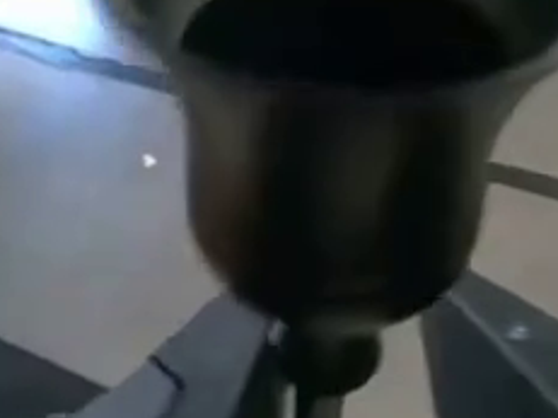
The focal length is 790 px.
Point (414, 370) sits 1.459 metres from the camera.
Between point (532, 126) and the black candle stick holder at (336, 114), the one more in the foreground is the black candle stick holder at (336, 114).
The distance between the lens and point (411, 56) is 0.088 metres.
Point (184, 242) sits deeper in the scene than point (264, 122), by 1.651 metres.
